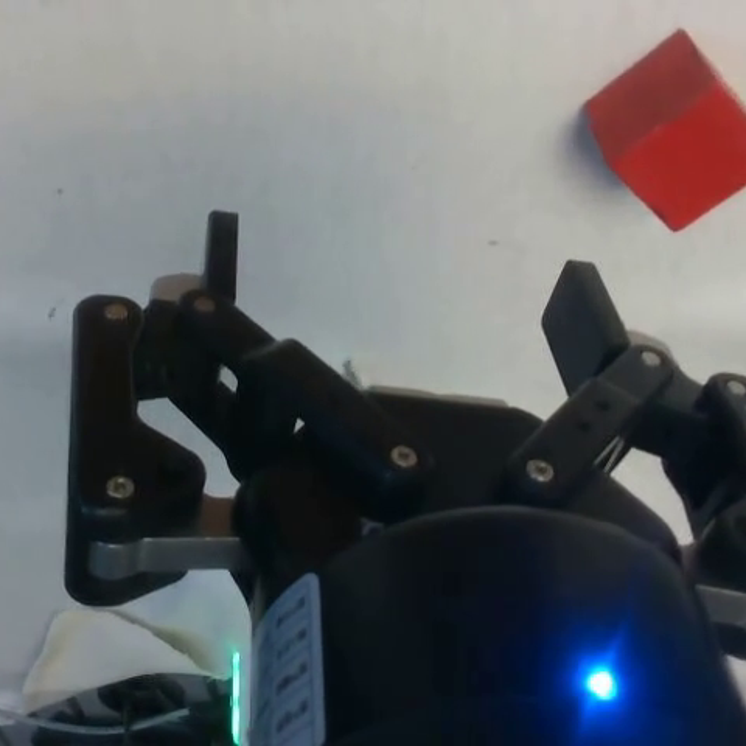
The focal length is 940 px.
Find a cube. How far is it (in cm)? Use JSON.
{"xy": [675, 132], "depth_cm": 36.7}
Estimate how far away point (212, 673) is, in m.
0.707
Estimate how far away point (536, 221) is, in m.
0.456
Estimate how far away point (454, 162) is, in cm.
43.4
